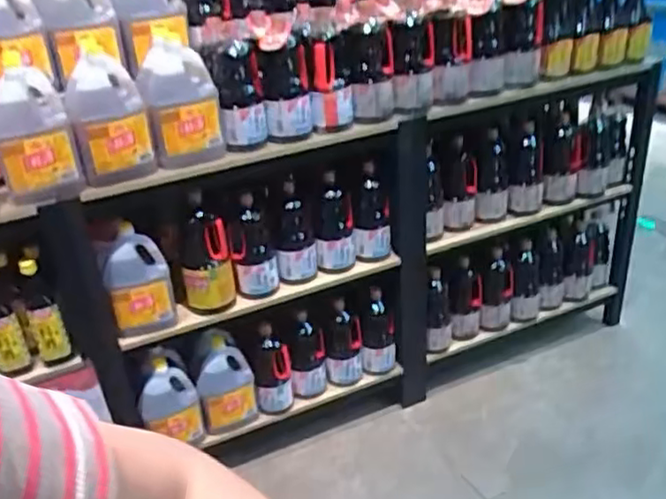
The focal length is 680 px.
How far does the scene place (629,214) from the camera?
1.999 meters

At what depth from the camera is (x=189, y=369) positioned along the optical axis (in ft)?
5.447

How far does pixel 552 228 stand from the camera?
1917mm

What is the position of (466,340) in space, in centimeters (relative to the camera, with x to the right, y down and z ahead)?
(39.1, 26.7, 199.2)

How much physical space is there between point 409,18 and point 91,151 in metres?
0.686

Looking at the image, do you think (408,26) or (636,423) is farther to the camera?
(636,423)

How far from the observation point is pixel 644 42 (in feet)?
5.268

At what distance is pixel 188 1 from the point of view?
153.4cm

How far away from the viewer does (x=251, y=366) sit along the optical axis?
1.697 metres

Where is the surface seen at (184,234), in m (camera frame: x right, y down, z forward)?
(-0.329, -0.033, 1.498)

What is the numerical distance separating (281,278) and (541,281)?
80.2cm

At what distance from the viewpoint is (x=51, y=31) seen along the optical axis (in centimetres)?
139.6

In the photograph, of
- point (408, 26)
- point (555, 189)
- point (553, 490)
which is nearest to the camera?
point (408, 26)

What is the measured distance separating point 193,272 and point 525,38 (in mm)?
901

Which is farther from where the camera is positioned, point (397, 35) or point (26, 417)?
point (397, 35)

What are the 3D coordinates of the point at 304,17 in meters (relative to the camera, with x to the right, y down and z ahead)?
(-0.065, -0.518, 1.547)

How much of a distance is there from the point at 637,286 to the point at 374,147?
4.011 ft

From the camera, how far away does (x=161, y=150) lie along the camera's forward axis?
1.345 m

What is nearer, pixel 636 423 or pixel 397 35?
pixel 397 35

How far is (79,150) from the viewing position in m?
1.316

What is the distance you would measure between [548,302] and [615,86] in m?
0.636

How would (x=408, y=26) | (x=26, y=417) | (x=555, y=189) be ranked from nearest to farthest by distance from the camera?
(x=26, y=417) → (x=408, y=26) → (x=555, y=189)

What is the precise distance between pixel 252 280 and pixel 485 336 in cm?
78.8
